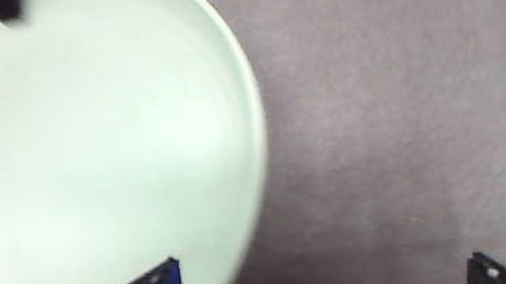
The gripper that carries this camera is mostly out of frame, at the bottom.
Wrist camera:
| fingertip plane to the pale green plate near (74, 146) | 0.147m |
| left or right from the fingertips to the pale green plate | left |
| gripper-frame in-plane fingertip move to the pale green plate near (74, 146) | left by 0.113m and down by 0.024m |
